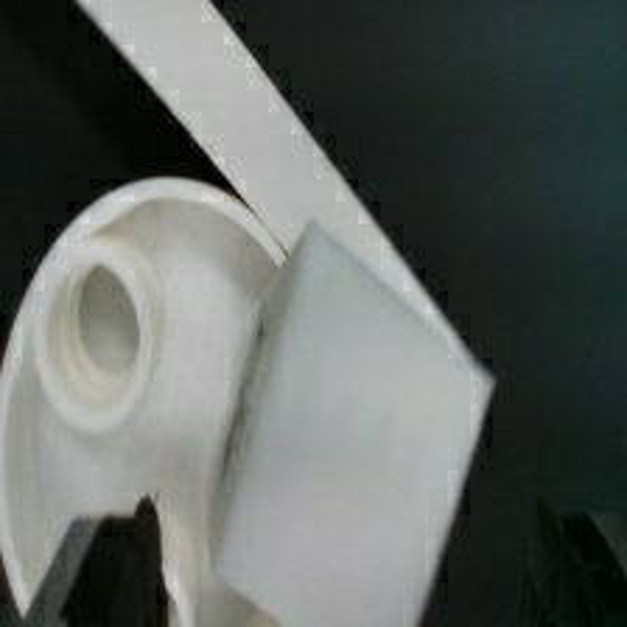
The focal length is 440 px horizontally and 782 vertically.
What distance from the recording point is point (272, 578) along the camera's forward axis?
0.260 ft

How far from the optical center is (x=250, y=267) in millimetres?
151

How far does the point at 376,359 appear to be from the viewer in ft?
0.257

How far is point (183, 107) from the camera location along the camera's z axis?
12.5cm

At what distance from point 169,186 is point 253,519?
0.071 metres

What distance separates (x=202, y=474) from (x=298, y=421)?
9.4 centimetres

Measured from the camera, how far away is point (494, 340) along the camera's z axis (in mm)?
183

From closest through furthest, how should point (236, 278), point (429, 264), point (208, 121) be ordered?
1. point (208, 121)
2. point (236, 278)
3. point (429, 264)

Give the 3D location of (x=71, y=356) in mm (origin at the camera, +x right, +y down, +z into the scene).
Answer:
(-77, 9, 139)

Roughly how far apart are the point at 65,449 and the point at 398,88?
13.8 cm

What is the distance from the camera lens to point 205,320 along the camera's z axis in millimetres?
154

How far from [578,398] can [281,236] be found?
14.2 centimetres

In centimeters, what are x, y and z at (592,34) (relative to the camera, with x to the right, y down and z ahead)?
(10.9, -6.1, 17.6)

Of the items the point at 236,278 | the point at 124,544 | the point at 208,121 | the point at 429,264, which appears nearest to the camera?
the point at 124,544

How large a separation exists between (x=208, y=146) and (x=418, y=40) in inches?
3.29

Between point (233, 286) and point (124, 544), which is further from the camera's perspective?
point (233, 286)

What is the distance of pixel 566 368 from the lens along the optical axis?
190mm

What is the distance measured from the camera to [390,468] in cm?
8.1

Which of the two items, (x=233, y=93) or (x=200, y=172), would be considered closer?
(x=233, y=93)

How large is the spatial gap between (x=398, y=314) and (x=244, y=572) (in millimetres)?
37

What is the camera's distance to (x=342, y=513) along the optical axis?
81 millimetres

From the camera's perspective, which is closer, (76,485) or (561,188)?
(76,485)

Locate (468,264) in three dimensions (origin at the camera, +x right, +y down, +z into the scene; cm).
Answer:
(6.0, -1.0, 17.7)
